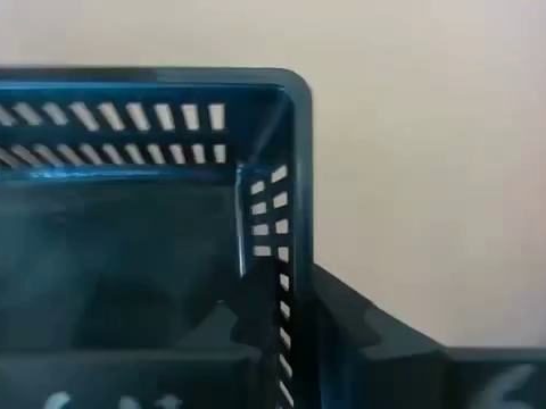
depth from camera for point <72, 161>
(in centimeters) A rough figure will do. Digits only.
13
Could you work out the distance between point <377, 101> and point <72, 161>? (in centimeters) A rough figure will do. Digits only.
13
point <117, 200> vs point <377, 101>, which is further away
point <377, 101>
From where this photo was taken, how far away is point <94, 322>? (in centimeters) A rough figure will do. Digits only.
13
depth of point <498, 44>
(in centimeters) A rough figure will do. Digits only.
18
